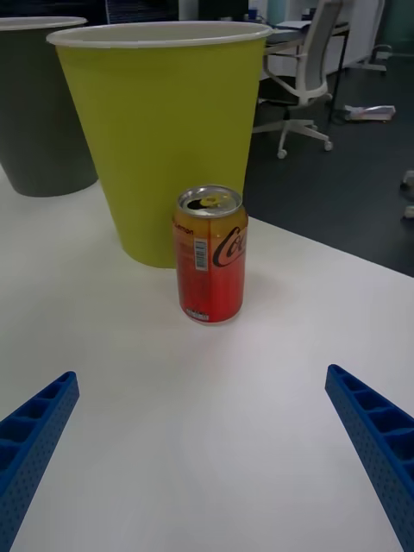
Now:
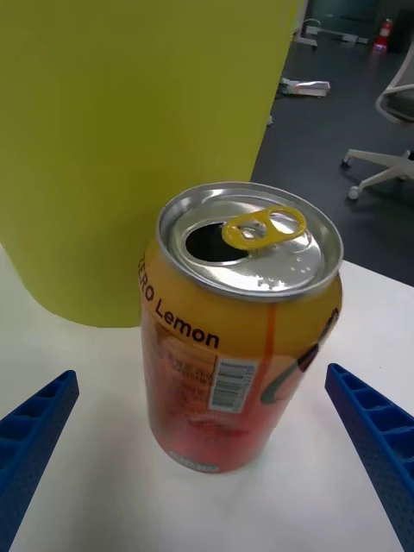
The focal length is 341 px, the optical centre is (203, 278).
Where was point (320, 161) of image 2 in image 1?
[378, 183]
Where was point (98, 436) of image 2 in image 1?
[155, 310]
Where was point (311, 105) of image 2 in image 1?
[374, 129]
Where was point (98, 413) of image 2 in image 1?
[156, 301]
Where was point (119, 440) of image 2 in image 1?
[165, 311]
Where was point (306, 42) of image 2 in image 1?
[375, 68]
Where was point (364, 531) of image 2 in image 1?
[277, 352]
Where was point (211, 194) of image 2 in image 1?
[200, 190]
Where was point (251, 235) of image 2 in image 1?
[210, 202]
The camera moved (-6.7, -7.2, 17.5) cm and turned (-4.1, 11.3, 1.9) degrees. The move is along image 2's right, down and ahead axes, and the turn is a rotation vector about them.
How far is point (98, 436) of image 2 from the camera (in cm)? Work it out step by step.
In image 1: (155, 310)
Lens distortion: small
Corrected for the turn = (155, 310) rotated by (4.1, -11.3, -1.9) degrees = (85, 289)
Disparity in y = 289 − 436 = -147 px
Pixels from centre = 289 − 278 = 11 px
Depth = (focal length × move down − pixels from centre × move ahead) ÷ disparity = (341 × (-7.2) − 11 × 17.5) ÷ (-147) = (-2455.2 − 192.5) ÷ (-147) = -2647.7 ÷ (-147) = 18.0 cm
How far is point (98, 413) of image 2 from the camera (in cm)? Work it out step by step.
In image 1: (156, 301)
Lens distortion: small
Corrected for the turn = (156, 301) rotated by (4.1, -11.3, -1.9) degrees = (85, 280)
Disparity in y = 280 − 413 = -133 px
Pixels from centre = 280 − 278 = 2 px
Depth = (focal length × move down − pixels from centre × move ahead) ÷ disparity = (341 × (-7.2) − 2 × 17.5) ÷ (-133) = (-2455.2 − 35) ÷ (-133) = -2490.2 ÷ (-133) = 18.7 cm
